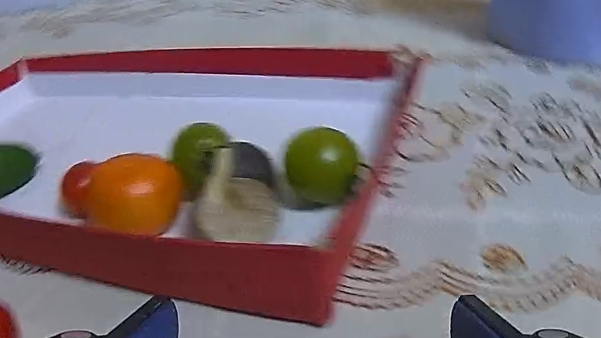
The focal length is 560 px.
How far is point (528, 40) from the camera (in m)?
0.409
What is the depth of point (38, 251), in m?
0.217
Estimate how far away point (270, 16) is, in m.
0.557
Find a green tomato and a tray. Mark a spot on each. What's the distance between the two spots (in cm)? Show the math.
Green tomato: at (323, 161), depth ≈ 24.0 cm
Tray: at (74, 107), depth ≈ 38.8 cm
Difference in the image plane ≈ 18.6 cm
Depth difference = 38.8 − 24.0 = 14.8 cm
Total distance = √(difference in the image plane² + depth difference²) = √(18.6² + 14.8²) = 23.8 cm
